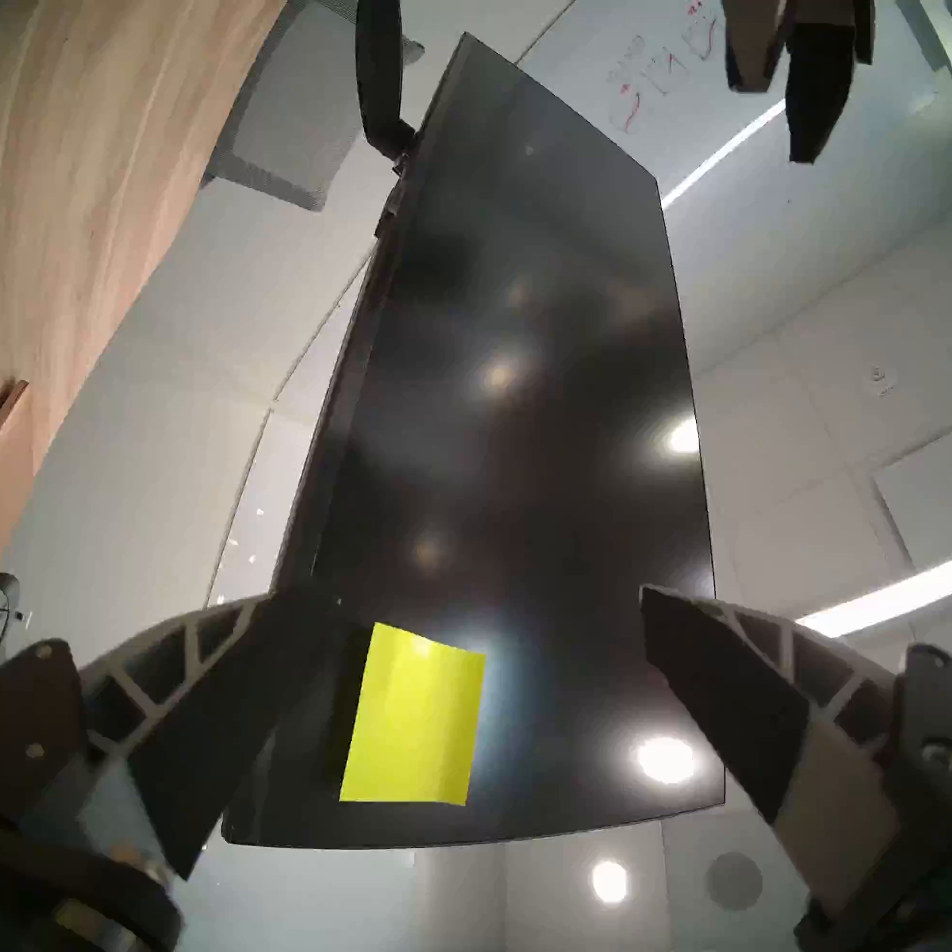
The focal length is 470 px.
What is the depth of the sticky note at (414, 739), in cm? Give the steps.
Physical span ≈ 7.6 cm
Opposite edges: (402, 802), (433, 641)
Apparent span = √((433 - 402)² + (802 - 641)²) = 164 px
Distance from the camera = focal length · physical span / apparent span = 470 · 7.6 / 164 = 21.8 cm
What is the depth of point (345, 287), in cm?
219.3
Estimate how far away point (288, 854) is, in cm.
176.8
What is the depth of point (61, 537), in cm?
180.1
